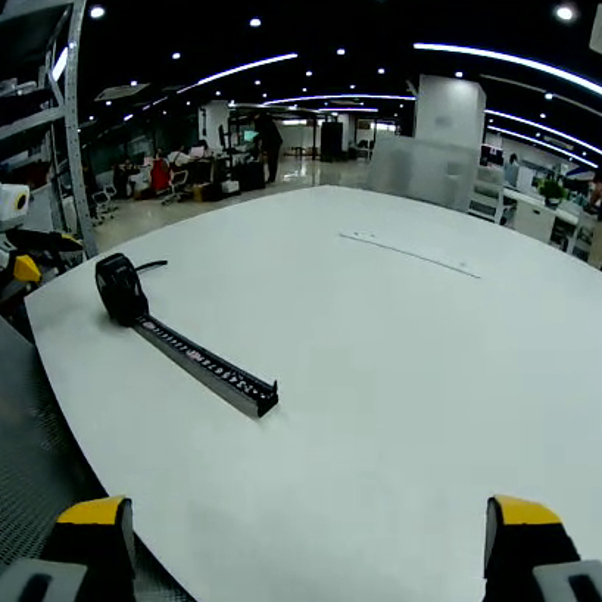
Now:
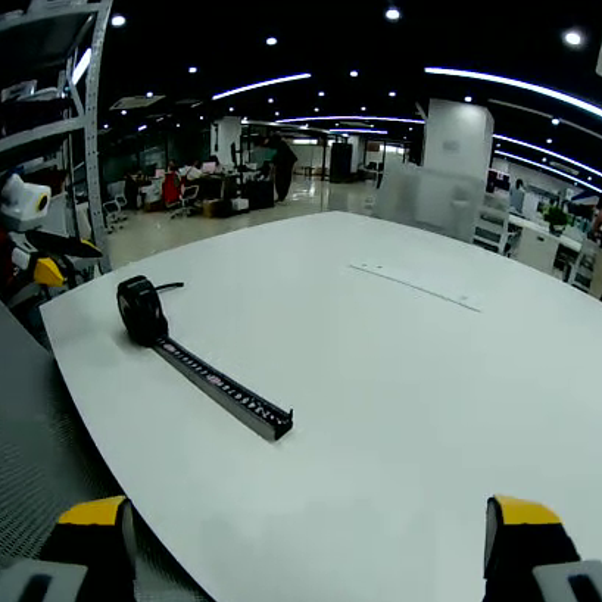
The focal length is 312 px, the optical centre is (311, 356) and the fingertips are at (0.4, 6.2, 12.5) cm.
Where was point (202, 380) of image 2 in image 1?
[182, 356]
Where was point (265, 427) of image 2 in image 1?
[248, 403]
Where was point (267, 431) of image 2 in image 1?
[250, 407]
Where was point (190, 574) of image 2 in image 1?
[171, 574]
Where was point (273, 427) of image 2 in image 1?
[256, 402]
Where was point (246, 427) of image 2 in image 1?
[228, 404]
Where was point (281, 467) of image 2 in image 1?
[266, 446]
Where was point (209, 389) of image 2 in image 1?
[189, 365]
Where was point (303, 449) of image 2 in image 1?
[290, 425]
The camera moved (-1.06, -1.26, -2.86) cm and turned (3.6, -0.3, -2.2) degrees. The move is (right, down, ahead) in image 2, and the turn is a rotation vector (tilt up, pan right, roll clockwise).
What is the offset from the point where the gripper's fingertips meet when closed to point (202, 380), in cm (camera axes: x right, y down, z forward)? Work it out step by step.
Match in image 1: (182, 356)
Lens distortion: too large to triangulate
Depth by eye ≈ 32.8 cm
Right of the camera ≈ -12.0 cm
Down from the camera ≈ 2.7 cm
Offset = (right, down, depth) − fingertips = (-12.0, 2.7, 32.8) − (0.4, 6.2, 12.5) = (-12.4, -3.5, 20.3) cm
Between the fingers? no
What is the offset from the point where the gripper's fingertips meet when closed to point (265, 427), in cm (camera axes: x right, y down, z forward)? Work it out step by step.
Match in image 1: (248, 403)
Lens distortion: small
Without the rotation = (248, 403) rotated by (-3.6, 0.3, 2.2) degrees = (247, 421)
Shift in x = 247 − 265 = -18 px
Pixels from centre = 247 − 311 = -64 px
Depth = (focal length × move right − pixels from centre × move ahead) / shift = (312 × (-1.06) − (-64) × (-2.86)) / (-18) = (-330.72 − 183.04) / (-18) = -513.76 / (-18) = 28.5 cm
Right of the camera ≈ -4.3 cm
Down from the camera ≈ 6.7 cm
Offset = (right, down, depth) − fingertips = (-4.3, 6.7, 28.5) − (0.4, 6.2, 12.5) = (-4.7, 0.5, 16.0) cm
Between the fingers? no
